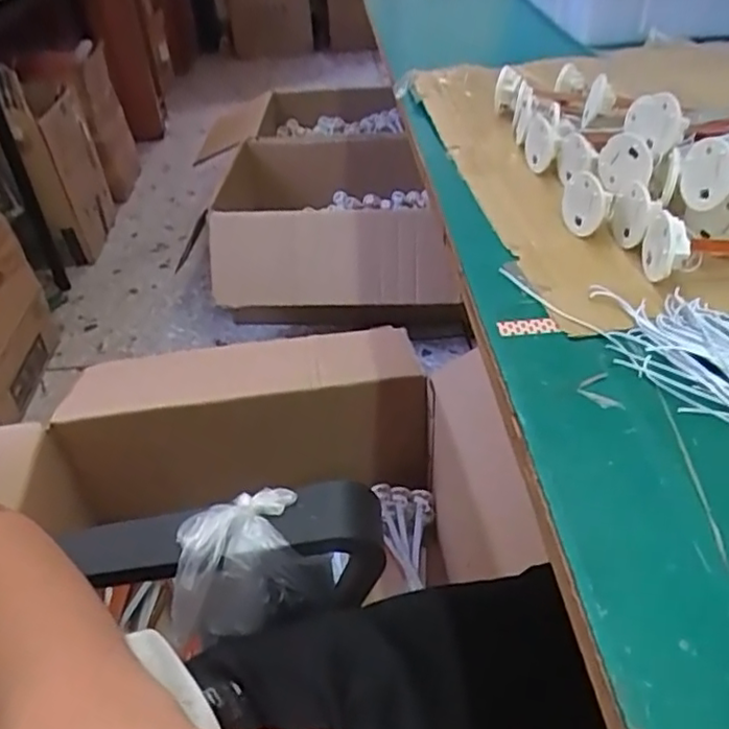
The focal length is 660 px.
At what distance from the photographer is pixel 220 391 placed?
1.02 metres

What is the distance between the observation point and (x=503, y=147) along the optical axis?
57.2cm

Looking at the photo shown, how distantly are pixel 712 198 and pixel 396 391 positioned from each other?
70.4 cm

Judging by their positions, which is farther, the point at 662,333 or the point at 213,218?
the point at 213,218

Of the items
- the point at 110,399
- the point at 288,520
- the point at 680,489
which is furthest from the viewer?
the point at 110,399

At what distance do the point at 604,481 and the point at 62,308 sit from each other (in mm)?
1978

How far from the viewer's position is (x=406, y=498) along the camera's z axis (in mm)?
1092

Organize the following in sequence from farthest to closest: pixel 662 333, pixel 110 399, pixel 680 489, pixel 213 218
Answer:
pixel 213 218 > pixel 110 399 > pixel 662 333 > pixel 680 489

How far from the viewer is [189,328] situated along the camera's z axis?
1774 mm

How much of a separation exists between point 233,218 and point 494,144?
108.5 centimetres

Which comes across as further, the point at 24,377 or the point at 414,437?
the point at 24,377

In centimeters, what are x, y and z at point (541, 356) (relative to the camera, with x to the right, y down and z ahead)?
(9.1, -0.4, 34.0)

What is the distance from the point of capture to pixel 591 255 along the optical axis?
1.313 feet

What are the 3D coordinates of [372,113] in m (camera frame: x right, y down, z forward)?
(0.030, -0.968, 2.537)

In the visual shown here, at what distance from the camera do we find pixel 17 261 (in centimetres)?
161.3

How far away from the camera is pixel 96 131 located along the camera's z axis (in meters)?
2.50

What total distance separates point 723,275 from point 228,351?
35.65 inches

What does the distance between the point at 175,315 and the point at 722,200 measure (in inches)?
64.69

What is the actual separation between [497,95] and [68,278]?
181.0 cm

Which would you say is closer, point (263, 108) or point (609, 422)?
point (609, 422)

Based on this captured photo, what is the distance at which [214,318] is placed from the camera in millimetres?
1783

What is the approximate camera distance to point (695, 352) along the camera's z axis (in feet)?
1.06

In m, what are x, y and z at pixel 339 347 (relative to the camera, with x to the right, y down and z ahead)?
(-0.043, -0.030, 1.158)
